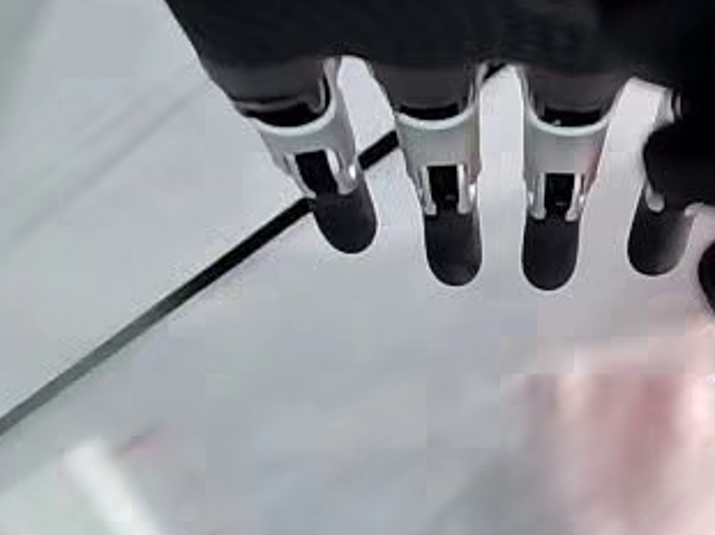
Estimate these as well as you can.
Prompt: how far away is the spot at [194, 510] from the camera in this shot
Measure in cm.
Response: 35.0 centimetres

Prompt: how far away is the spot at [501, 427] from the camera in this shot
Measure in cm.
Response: 27.1 centimetres

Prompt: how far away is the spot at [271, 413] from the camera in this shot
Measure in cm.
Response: 32.2 centimetres

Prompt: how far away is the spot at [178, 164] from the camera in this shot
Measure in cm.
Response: 31.8 centimetres

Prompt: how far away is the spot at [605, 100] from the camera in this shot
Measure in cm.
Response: 11.6 centimetres

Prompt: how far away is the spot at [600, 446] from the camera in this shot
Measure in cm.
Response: 24.6 centimetres

